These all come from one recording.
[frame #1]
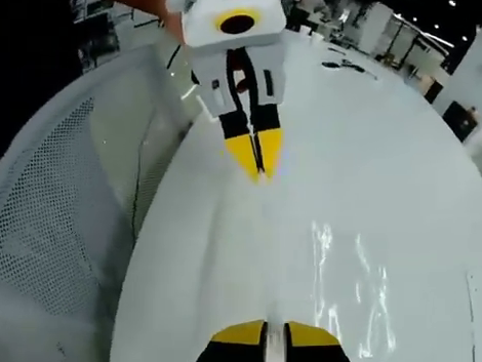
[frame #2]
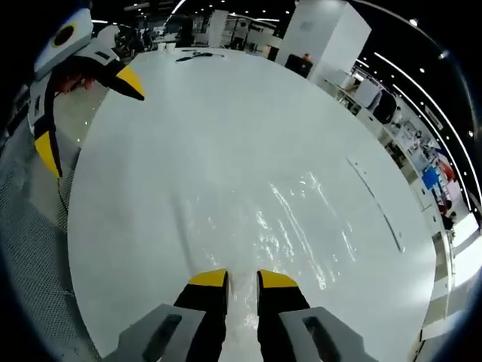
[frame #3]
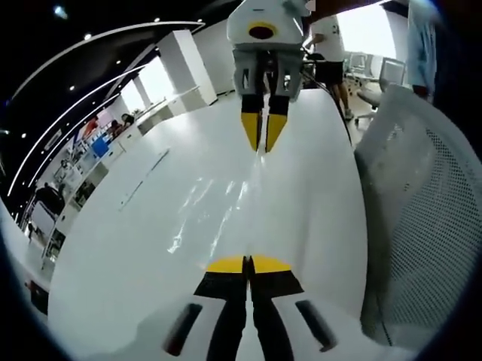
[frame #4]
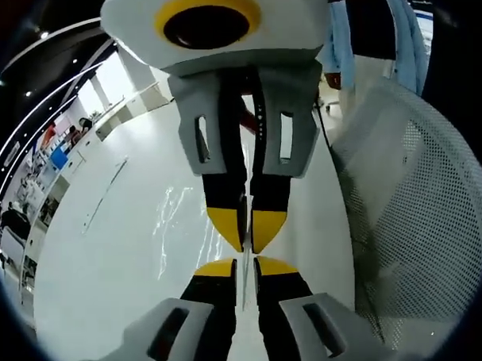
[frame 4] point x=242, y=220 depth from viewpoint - 12.2 cm.
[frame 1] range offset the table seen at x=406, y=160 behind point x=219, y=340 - 33.8 cm.
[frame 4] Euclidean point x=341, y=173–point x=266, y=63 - 24.9 cm.
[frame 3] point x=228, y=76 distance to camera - 390.3 cm.
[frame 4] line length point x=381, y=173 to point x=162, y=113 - 84.2 cm.
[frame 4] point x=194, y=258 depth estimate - 20.6 cm.
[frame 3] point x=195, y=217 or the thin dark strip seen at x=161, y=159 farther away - The thin dark strip seen at x=161, y=159.
